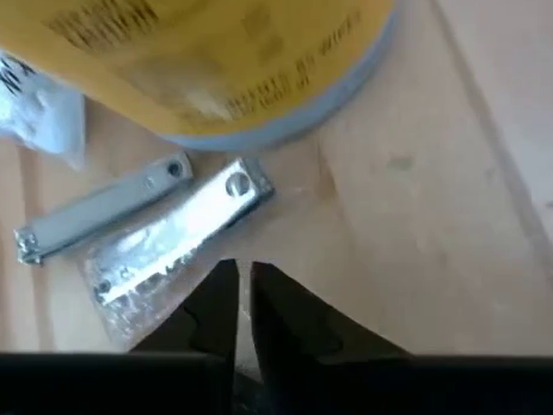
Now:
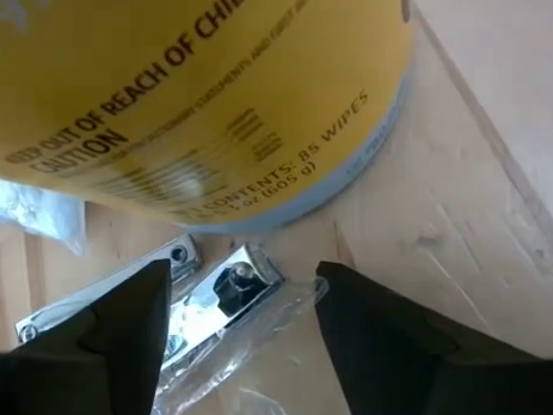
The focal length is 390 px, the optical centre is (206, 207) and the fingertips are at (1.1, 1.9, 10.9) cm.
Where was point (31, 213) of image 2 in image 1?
[30, 128]
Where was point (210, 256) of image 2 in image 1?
[204, 172]
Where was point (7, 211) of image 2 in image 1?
[6, 124]
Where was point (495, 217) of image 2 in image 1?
[457, 142]
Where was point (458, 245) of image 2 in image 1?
[424, 166]
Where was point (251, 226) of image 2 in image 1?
[243, 143]
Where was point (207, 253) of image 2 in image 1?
[201, 169]
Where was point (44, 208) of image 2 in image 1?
[44, 122]
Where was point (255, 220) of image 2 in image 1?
[247, 135]
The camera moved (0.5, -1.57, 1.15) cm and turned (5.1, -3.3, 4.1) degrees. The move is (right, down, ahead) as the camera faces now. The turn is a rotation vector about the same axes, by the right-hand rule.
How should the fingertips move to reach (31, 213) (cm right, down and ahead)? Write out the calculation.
Same point in image 1: (30, 128)
Lens distortion: small
Corrected for the turn = (30, 128) rotated by (-5.1, 3.3, -4.1) degrees = (55, 176)
Disparity in y = 176 - 213 = -37 px
Pixels from centre = 176 - 207 = -31 px
Depth = (focal length * move down - pixels from centre * move ahead) / disparity = (390 * (-1.57) - (-31) * 1.15) / (-37) = (-612.3 - (-35.65)) / (-37) = -576.65 / (-37) = 15.6 cm
Right of the camera = (x - centre x) * depth / focal length = (31 - 206) * 15.6 / 390 = -7.0 cm
Down from the camera = (y - centre y) * depth / focal length = (213 - 207) * 15.6 / 390 = 0.2 cm
Offset = (right, down, depth) - fingertips = (-7.0, 0.2, 15.6) - (1.1, 1.9, 10.9) = (-8.1, -1.7, 4.7) cm
If I closed now, would that point be between the fingertips? no
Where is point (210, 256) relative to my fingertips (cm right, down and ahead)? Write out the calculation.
Same point in image 1: (204, 172)
Lens distortion: small
Corrected for the turn = (204, 172) rotated by (-5.1, 3.3, -4.1) degrees = (225, 206)
Disparity in y = 206 - 256 = -50 px
Pixels from centre = 206 - 207 = -1 px
Depth = (focal length * move down - pixels from centre * move ahead) / disparity = (390 * (-1.57) - (-1) * 1.15) / (-50) = (-612.3 - (-1.15)) / (-50) = -611.15 / (-50) = 12.2 cm
Right of the camera = (x - centre x) * depth / focal length = (210 - 206) * 12.2 / 390 = 0.1 cm
Down from the camera = (y - centre y) * depth / focal length = (256 - 207) * 12.2 / 390 = 1.5 cm
Offset = (right, down, depth) - fingertips = (0.1, 1.5, 12.2) - (1.1, 1.9, 10.9) = (-1.0, -0.4, 1.3) cm
If I closed now, would that point be between the fingertips? maybe
